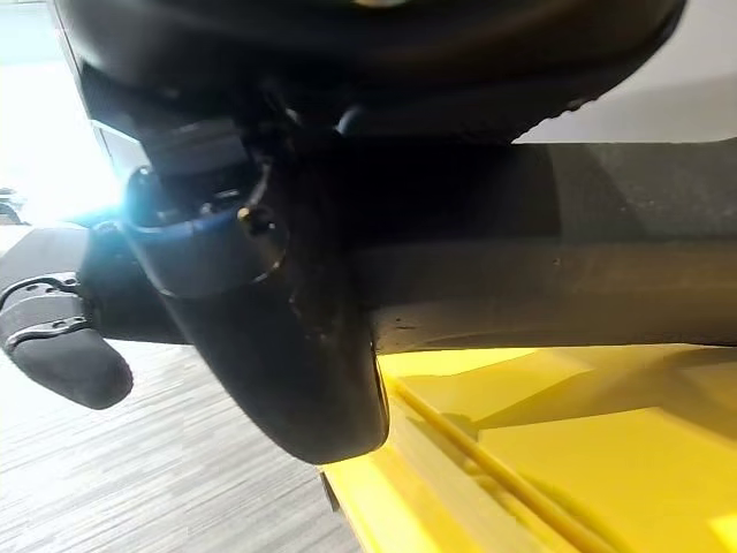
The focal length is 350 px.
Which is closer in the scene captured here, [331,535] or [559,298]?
[559,298]

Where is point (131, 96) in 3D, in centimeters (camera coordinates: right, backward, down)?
(-3.6, -5.3, -2.9)

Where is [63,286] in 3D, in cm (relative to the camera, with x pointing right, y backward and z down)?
(-12.0, -13.6, 0.0)

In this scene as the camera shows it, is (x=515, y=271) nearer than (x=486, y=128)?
No

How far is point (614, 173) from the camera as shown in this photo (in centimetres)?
9.5

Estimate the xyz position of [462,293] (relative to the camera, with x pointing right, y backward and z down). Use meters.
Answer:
(0.024, -0.089, 0.002)

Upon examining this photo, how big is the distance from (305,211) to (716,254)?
0.370ft

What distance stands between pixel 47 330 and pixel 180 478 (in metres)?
1.137

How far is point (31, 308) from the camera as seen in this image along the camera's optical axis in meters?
0.130

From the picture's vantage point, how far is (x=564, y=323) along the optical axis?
0.328 ft

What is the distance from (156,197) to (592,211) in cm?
9.7

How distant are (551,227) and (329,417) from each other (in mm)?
70

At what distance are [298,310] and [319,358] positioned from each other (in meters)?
0.013

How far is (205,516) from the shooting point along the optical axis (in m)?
0.865

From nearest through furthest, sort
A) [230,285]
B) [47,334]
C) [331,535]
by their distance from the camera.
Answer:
[230,285], [47,334], [331,535]

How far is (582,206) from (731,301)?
64 millimetres

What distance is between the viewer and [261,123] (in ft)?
0.197

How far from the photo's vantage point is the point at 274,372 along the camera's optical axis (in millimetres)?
70

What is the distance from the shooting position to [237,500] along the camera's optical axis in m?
0.895

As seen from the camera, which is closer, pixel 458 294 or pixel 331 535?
pixel 458 294

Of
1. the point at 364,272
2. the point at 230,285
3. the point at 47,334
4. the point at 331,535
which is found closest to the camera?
the point at 230,285

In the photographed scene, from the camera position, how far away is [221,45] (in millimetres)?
49

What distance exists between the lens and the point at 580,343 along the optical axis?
0.112 m
